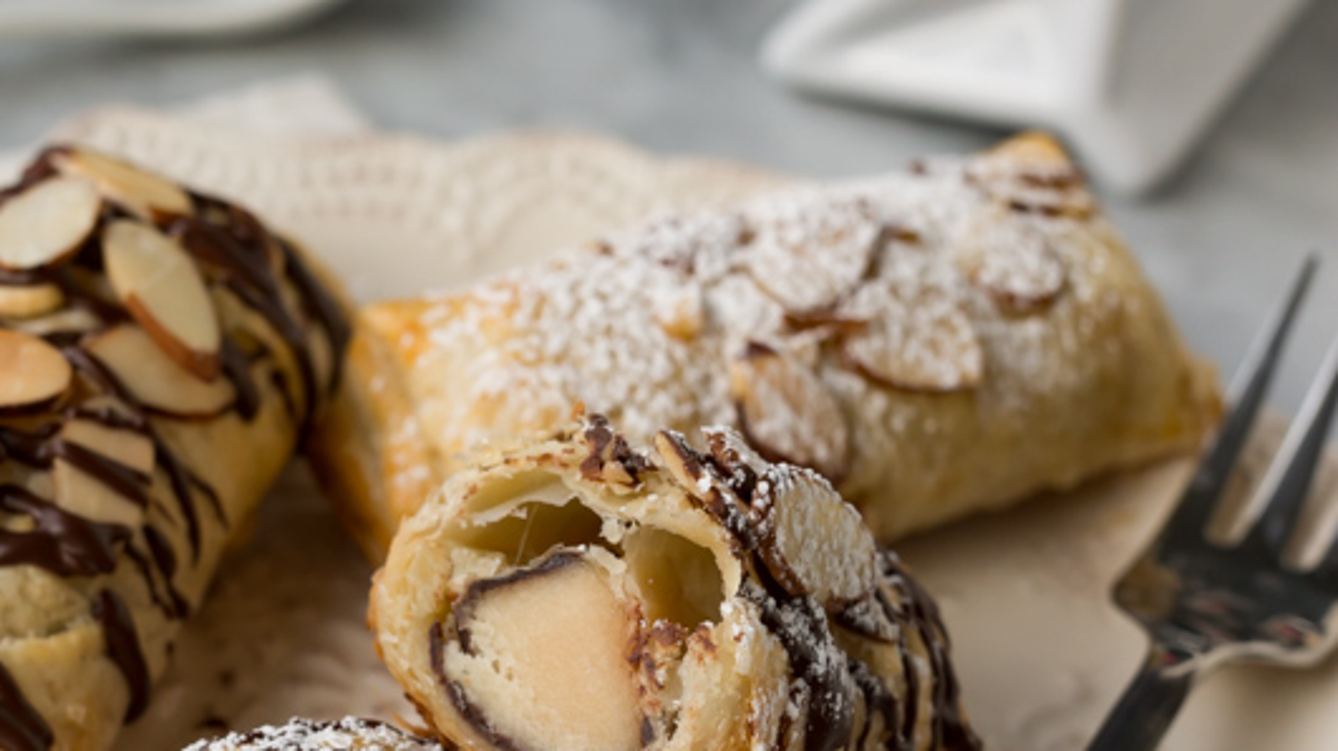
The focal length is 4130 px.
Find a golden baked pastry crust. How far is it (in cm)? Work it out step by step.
Position in the image: (797, 349)
Opposite edges: (336, 394), (1167, 318)
Apparent size = √((1167 - 336)² + (394 - 318)²) = 834 px
Real size ≈ 9.3 cm
Distance = focal length × real size / apparent size = 4130 × 9.3 / 834 = 46.1 cm
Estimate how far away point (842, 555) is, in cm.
41.0
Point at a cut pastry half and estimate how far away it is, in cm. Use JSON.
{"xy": [686, 664], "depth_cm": 39.8}
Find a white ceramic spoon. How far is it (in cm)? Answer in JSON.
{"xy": [157, 1], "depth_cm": 55.7}
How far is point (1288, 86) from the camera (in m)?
0.57
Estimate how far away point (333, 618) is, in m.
0.46
